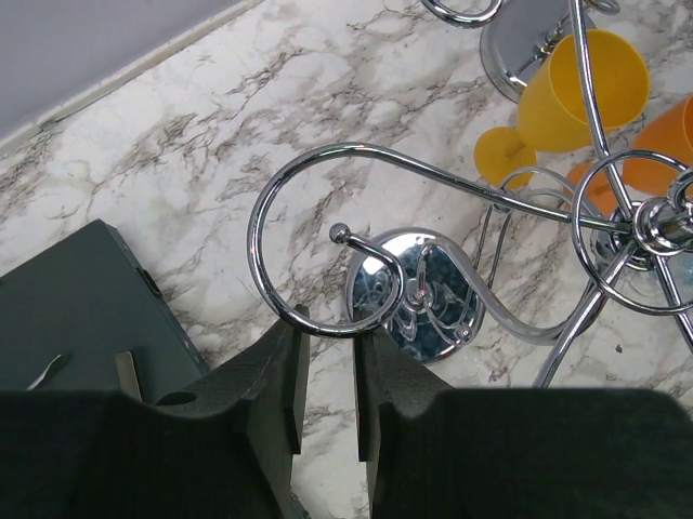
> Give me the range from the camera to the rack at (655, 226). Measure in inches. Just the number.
5
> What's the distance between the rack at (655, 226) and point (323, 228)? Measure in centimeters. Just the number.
35
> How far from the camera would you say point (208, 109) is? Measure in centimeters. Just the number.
46
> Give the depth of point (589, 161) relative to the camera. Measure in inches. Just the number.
20
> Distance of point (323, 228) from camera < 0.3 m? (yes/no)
No.
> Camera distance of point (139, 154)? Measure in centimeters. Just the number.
45
